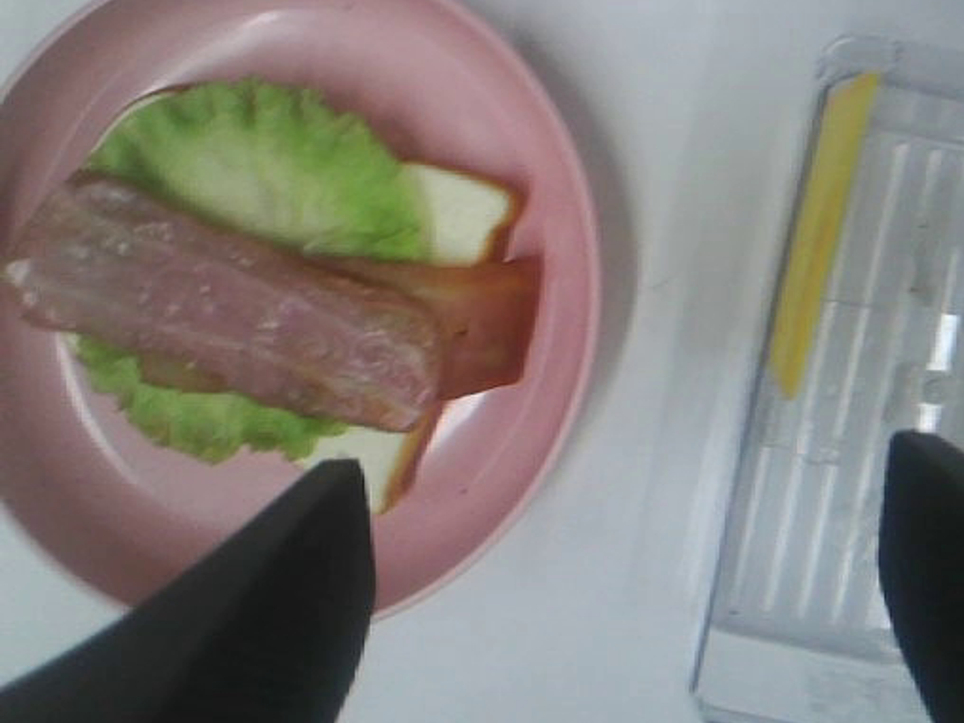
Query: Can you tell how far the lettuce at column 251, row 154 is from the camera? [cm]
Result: 29.3 centimetres, roughly.
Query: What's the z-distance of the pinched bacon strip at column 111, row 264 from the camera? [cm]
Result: The depth is 28.8 centimetres.
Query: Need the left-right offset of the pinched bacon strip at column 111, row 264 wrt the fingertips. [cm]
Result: Just about 14.6 centimetres to the left.
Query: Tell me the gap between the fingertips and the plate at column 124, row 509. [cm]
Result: roughly 25.1 centimetres
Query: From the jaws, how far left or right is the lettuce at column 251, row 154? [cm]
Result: My estimate is 10.6 centimetres to the left.
